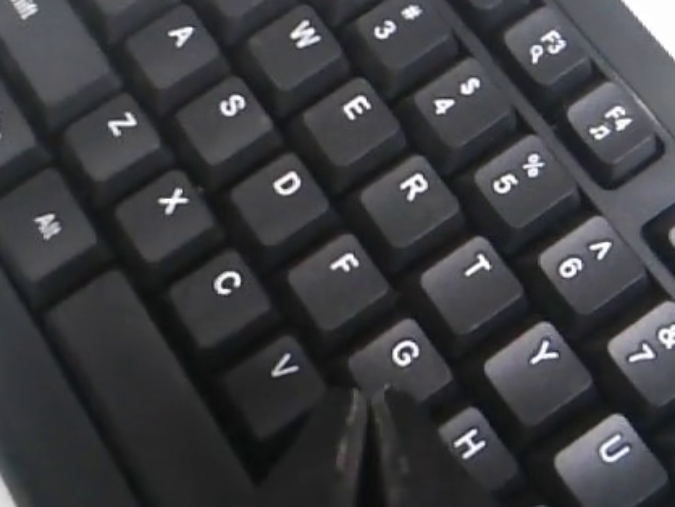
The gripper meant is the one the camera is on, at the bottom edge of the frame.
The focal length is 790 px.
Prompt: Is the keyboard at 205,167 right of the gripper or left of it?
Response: left

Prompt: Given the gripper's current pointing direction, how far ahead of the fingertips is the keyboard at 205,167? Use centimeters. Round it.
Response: 4

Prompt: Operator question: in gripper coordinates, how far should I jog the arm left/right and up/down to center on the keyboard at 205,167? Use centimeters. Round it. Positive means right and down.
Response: -3, -4

